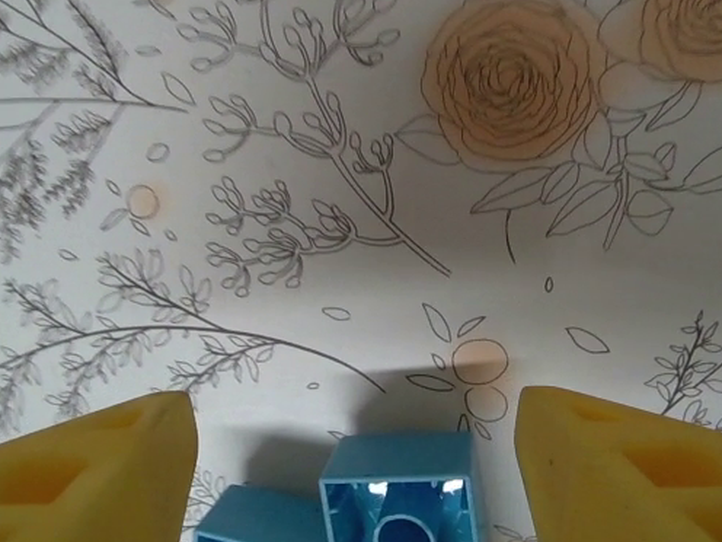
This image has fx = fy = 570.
Input: Suppose I flip the picture like a mirror. Where does the neighbour land relative to the blue lego at (396, 497): left or right?
Output: right
Input: Would someone who claims the neighbour lies right of the image centre be mistaken?
Output: yes
